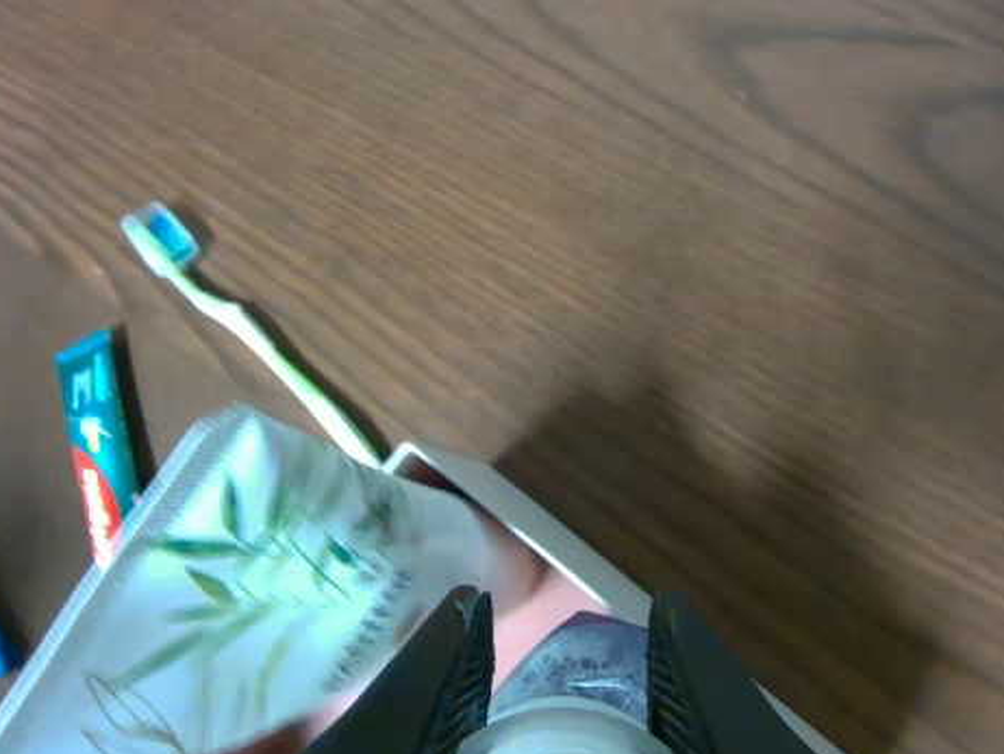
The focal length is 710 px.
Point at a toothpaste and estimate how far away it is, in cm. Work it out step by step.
Location: (105, 474)
Opposite edges: (72, 455), (130, 445)
Size in pixels = sqrt((130 - 72)^2 + (455 - 445)^2) = 59 px
Real size: about 2.7 cm
Depth = focal length * real size / size in pixels = 710 * 2.7 / 59 = 32.5 cm
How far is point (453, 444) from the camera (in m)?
0.309
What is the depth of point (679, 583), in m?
0.282
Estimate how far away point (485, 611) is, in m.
0.089
